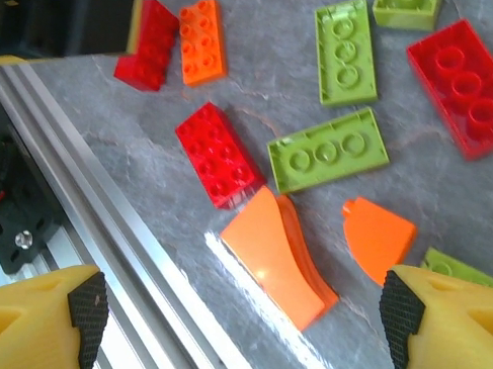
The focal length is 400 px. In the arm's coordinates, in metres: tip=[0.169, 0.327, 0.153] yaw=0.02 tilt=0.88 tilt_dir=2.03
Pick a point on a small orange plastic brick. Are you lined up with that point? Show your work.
Small orange plastic brick: at (381, 237)
Going straight down, the gripper lands at: (360, 273)
Offset right in the picture ≈ 0.016 m
Offset up in the picture ≈ 0.017 m
Picture right, in the arm's axes = (cos(yaw), sin(yaw)) = (cos(0.02), sin(0.02)) = (1.000, 0.020)
Picture up, in the arm's axes = (-sin(yaw), cos(yaw)) = (-0.020, 1.000)
Move = offset right × picture right + offset up × picture up = 0.016 × (1.000, 0.020) + 0.017 × (-0.020, 1.000) = (0.016, 0.017) m
Target = tip + move = (0.169, 0.327) + (0.016, 0.017) = (0.185, 0.344) m
Distance to move = √(0.016² + 0.017²) = 0.023 m
Lined up (within 0.02 m)? 0.023 ≥ 0.02, so no
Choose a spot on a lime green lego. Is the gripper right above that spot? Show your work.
Lime green lego: at (407, 2)
Going straight down, the gripper lands at: (360, 273)
Offset right in the picture ≈ 0.043 m
Offset up in the picture ≈ 0.142 m
Picture right, in the arm's axes = (cos(yaw), sin(yaw)) = (cos(0.02), sin(0.02)) = (1.000, 0.020)
Picture up, in the arm's axes = (-sin(yaw), cos(yaw)) = (-0.020, 1.000)
Move = offset right × picture right + offset up × picture up = 0.043 × (1.000, 0.020) + 0.142 × (-0.020, 1.000) = (0.040, 0.143) m
Target = tip + move = (0.169, 0.327) + (0.040, 0.143) = (0.209, 0.470) m
Distance to move = √(0.040² + 0.143²) = 0.148 m
Lined up (within 0.02 m)? 0.148 ≥ 0.02, so no
